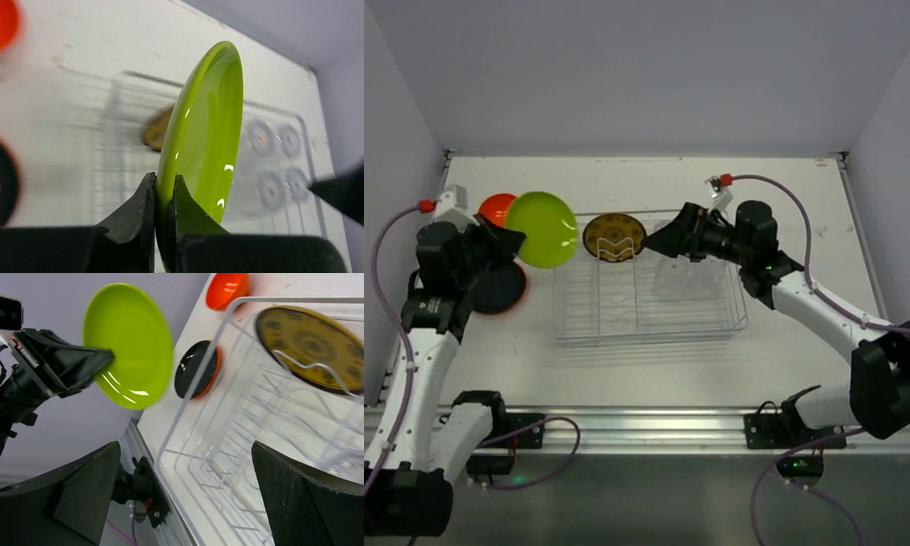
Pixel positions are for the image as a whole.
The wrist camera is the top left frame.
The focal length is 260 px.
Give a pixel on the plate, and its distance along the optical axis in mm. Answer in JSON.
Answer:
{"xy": [205, 134], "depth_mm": 216}

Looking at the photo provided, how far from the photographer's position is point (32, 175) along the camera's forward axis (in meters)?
0.32

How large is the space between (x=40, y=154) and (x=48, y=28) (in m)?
0.19

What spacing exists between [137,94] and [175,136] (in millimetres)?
354

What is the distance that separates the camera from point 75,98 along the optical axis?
38.1cm

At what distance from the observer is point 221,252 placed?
3.5cm

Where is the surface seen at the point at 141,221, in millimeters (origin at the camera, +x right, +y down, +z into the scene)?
(-13, 27, 81)

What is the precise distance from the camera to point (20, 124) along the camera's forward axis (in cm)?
32.8

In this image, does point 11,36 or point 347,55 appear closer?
point 11,36

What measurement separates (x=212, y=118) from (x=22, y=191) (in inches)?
9.81

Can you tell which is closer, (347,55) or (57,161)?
(57,161)

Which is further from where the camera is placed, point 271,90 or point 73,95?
point 271,90

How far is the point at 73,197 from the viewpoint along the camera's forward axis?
1.119 ft

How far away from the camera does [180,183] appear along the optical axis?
0.12m

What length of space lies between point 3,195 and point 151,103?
259mm

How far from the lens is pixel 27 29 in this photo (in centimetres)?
36.7

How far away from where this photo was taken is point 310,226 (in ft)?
2.12

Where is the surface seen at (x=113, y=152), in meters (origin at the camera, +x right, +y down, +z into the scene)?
(-0.103, 0.025, 0.392)
